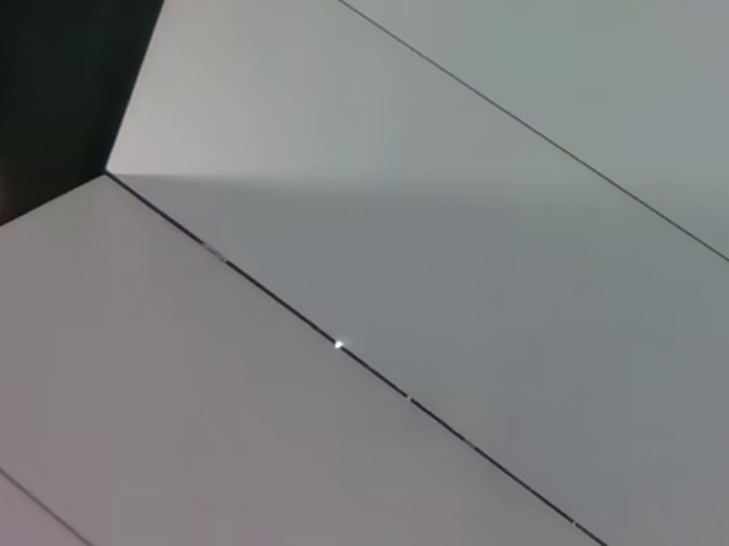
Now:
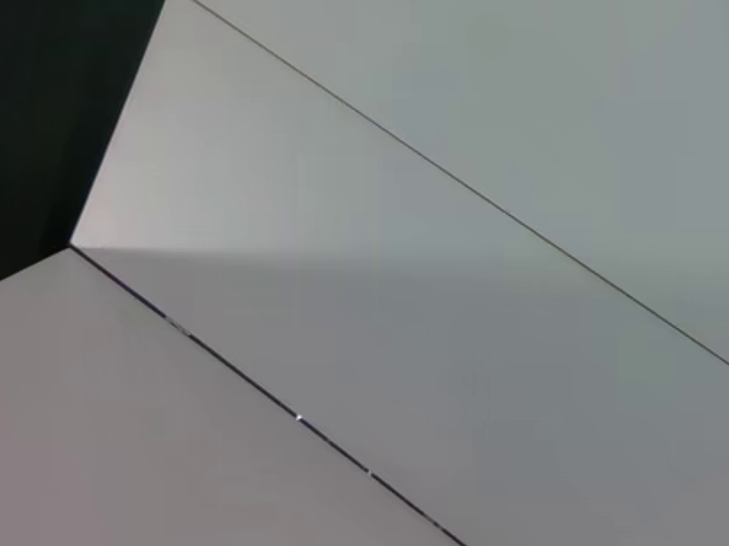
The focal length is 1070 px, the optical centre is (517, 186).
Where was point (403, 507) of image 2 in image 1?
[441, 430]
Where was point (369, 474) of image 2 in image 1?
[408, 399]
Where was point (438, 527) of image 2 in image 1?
[476, 449]
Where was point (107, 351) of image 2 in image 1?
[145, 277]
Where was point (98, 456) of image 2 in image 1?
[139, 379]
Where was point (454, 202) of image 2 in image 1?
[488, 126]
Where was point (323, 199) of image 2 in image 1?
[356, 124]
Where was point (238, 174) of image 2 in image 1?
[270, 99]
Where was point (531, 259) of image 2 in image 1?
[566, 183]
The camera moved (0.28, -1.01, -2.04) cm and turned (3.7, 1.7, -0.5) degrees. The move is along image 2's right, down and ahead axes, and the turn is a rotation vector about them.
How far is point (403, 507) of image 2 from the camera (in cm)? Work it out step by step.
Match in image 1: (441, 430)
Lens distortion: small
Corrected for the turn = (441, 430) rotated by (-3.7, -1.7, 0.5) degrees = (405, 504)
Parallax in y = 504 - 507 = -3 px, too small to triangulate
Depth ~ 138.2 cm
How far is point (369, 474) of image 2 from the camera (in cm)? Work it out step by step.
Match in image 1: (408, 399)
Lens distortion: small
Corrected for the turn = (408, 399) rotated by (-3.7, -1.7, 0.5) degrees = (372, 472)
Parallax in x = 372 - 369 = 3 px, too small to triangulate
Depth ~ 140.0 cm
